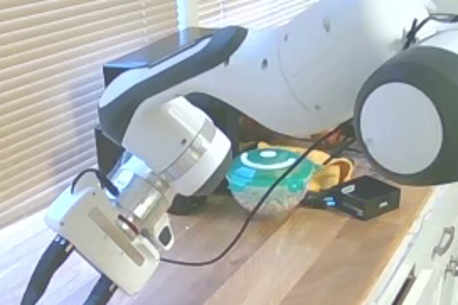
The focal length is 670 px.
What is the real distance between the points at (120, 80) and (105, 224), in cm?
18.9
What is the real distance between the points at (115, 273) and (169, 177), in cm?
16.6
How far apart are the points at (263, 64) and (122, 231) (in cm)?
34.1
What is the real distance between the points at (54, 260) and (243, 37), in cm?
36.3
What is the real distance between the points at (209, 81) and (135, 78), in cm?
12.2
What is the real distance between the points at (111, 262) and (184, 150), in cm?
19.3
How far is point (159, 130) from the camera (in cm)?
78.0
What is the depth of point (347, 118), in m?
0.633
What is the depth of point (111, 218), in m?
0.863
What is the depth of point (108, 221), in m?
0.864
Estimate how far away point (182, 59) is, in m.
0.702
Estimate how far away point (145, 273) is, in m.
0.941
